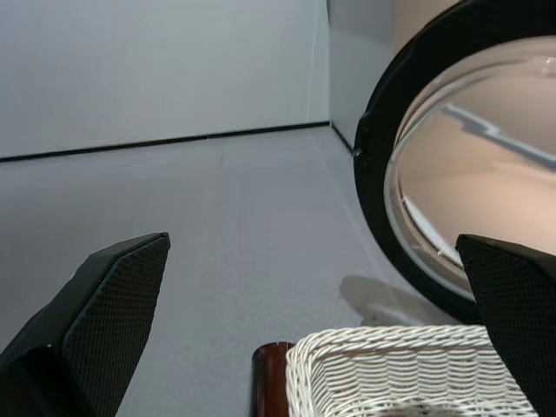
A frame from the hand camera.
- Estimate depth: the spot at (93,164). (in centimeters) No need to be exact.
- I'd say 167 centimeters.
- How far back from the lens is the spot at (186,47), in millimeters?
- 1623 millimeters or so.
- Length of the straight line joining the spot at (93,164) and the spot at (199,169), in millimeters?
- I'd say 577 millimeters.
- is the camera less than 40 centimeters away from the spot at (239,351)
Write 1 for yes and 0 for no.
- 0
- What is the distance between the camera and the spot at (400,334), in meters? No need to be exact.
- I'd say 0.27 meters.
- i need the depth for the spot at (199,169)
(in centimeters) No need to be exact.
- It's roughly 152 centimeters from the lens.
